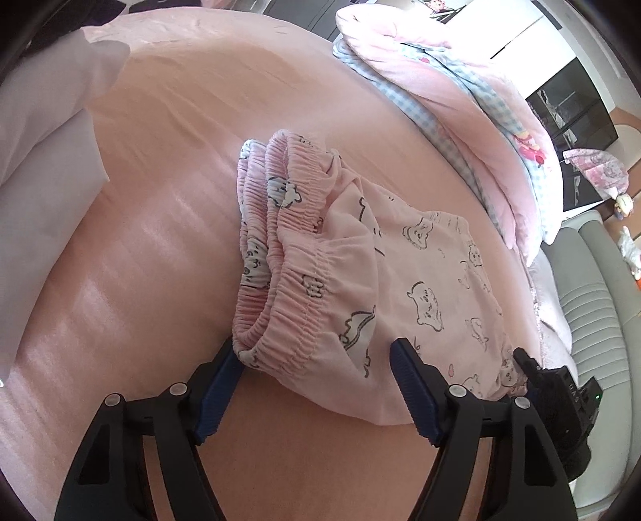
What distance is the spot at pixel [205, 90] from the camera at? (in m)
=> 0.200 metres
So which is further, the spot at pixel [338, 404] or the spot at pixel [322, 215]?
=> The spot at pixel [322, 215]
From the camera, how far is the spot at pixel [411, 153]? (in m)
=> 0.411 metres
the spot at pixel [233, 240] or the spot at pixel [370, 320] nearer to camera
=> The spot at pixel [370, 320]
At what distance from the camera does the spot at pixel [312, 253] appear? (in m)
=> 0.121 metres
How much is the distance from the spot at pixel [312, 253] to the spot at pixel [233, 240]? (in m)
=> 0.057 metres
